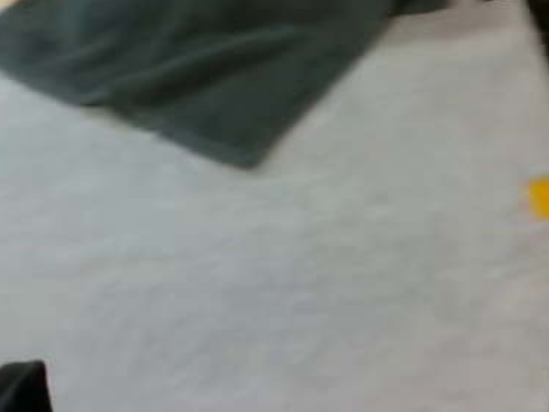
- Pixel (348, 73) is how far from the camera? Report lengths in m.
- Close to 0.648 meters.
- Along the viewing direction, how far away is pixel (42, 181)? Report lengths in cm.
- It's roughly 62.8 centimeters from the lens.
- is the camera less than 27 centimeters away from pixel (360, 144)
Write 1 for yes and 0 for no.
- 0
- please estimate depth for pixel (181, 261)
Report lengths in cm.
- Pixel (181, 261) sits about 56.6 centimeters away.
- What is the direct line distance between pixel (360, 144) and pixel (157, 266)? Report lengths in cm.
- It comes to 15.9 centimeters.
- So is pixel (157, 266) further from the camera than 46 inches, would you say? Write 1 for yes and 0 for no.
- 0
